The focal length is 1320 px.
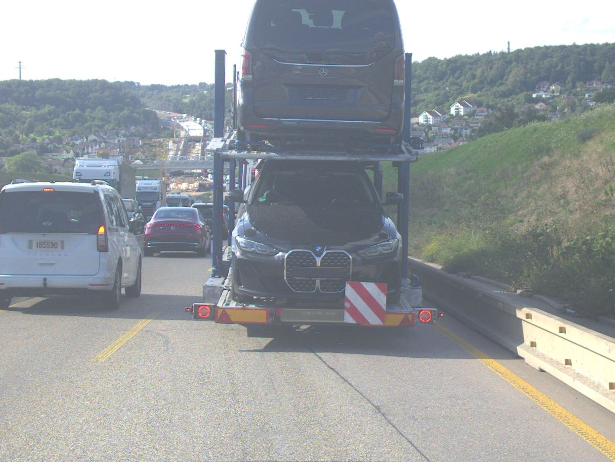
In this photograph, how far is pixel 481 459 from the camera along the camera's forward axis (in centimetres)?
788

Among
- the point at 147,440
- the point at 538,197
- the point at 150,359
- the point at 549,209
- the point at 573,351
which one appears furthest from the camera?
the point at 538,197

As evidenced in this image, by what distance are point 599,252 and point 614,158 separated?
2611 centimetres

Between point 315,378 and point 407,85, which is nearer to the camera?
point 315,378

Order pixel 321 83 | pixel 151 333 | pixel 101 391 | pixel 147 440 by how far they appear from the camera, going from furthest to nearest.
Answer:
pixel 151 333 → pixel 321 83 → pixel 101 391 → pixel 147 440

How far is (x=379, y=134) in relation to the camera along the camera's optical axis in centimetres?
1404

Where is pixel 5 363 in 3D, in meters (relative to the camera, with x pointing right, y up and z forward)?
(-2.88, -1.25, 12.53)

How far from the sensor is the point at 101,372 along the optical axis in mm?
11842

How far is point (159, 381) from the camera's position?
36.8 ft

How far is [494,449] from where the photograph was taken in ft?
27.1

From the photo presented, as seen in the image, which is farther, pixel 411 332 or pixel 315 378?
pixel 411 332

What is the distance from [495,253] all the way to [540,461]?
2282 centimetres

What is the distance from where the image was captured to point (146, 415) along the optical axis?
31.1 ft

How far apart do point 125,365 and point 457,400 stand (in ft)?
11.9

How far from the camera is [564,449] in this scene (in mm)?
8269

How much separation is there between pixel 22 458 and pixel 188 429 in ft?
4.55

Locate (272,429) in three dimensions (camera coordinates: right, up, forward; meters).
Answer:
(-0.24, -1.33, 8.90)

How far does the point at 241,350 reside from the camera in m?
13.7

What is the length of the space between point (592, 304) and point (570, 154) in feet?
122

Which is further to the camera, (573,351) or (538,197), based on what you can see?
(538,197)

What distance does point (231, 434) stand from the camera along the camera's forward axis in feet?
28.6

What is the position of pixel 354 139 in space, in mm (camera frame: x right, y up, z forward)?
(522, 996, 14495)

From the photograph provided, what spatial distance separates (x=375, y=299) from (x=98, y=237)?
19.0ft
